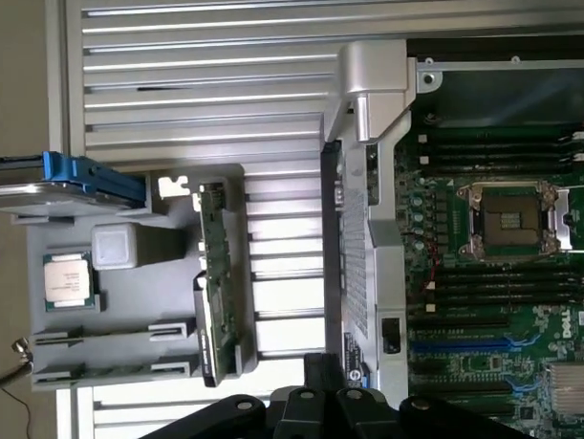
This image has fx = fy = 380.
Is it the slatted tabletop at x=207, y=76 or the expansion card at x=211, y=335 that's farther from the camera? Reply in plain English.
=> Ranking the slatted tabletop at x=207, y=76 and the expansion card at x=211, y=335 by depth, the farther comes out as the slatted tabletop.
Is the camera more than 100 millimetres away from the ram at x=213, y=230? Answer yes or no.
=> Yes.
How far from the camera would you say the gray holder at x=132, y=348 is? Reply in plain English.
=> As far as I can tell, the gray holder at x=132, y=348 is 364 millimetres from the camera.
